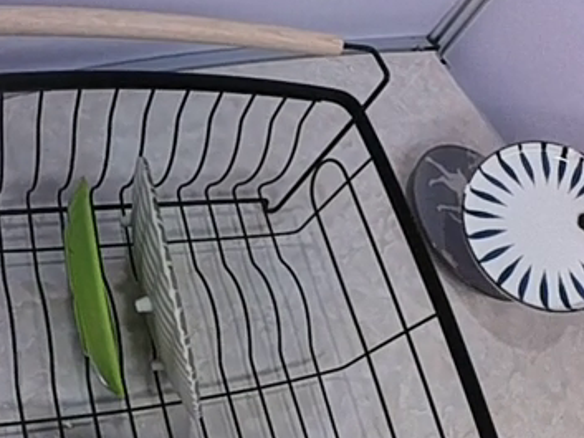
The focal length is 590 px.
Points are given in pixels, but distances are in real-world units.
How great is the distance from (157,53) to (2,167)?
0.793ft

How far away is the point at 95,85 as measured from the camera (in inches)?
14.41

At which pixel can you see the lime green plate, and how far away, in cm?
[91, 283], 31.2 cm

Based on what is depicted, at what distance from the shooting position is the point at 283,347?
0.495 meters

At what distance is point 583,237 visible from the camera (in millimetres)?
578

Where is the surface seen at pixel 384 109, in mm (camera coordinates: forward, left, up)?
(734, -119, 139)

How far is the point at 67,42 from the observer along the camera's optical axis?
1.739 ft

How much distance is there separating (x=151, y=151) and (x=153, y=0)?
0.155m

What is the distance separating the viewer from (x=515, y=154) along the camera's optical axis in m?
0.625

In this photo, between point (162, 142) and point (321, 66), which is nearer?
point (162, 142)

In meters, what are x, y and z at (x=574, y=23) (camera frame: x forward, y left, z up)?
(0.747, -0.409, 0.283)

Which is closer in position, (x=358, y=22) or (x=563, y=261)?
(x=563, y=261)

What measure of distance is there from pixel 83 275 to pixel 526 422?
1.590ft

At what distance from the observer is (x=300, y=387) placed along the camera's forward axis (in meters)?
0.480

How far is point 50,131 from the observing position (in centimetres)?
50.8

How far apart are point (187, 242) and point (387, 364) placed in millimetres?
216

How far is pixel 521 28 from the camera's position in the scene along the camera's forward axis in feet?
2.680

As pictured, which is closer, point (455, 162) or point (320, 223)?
point (320, 223)
